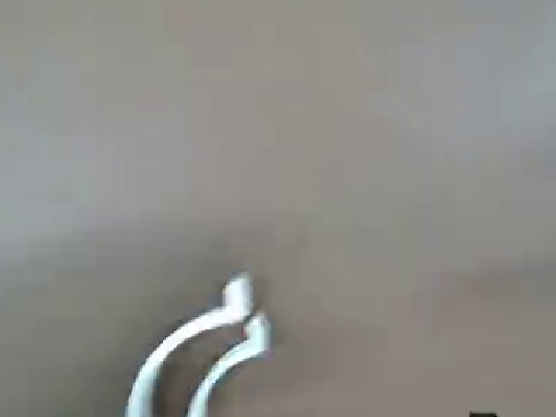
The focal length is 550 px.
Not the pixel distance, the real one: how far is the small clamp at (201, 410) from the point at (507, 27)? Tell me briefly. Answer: About 34.1 cm, straight-line.
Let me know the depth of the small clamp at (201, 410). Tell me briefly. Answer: Its depth is about 39.1 cm.
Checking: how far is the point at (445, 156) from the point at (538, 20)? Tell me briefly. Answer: ~11.0 cm
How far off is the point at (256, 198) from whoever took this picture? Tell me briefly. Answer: 38.3 cm.
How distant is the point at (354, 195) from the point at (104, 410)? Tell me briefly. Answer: Somewhere around 23.7 cm.
